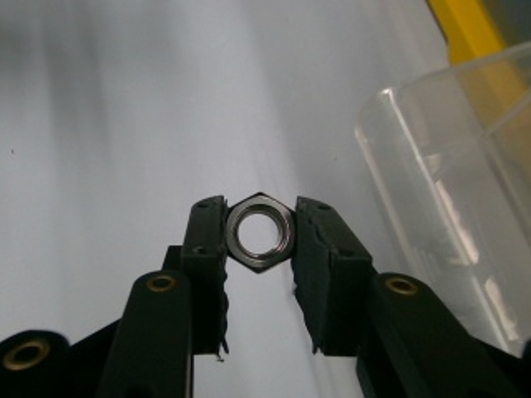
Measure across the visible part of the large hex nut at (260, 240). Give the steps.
Actual size ≈ 2.3 cm
Edge pixels: (260, 193), (260, 271)
Size in pixels = 271 - 193 = 78 px
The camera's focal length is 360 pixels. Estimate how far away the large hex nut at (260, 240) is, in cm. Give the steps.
Depth = focal length · actual size / size in pixels = 360 · 2.3 / 78 = 10.6 cm
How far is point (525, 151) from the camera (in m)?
0.189
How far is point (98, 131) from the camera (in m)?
0.256
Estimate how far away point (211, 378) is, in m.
0.200
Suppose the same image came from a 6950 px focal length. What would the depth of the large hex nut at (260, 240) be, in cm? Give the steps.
Depth = focal length · actual size / size in pixels = 6950 · 2.3 / 78 = 204.9 cm
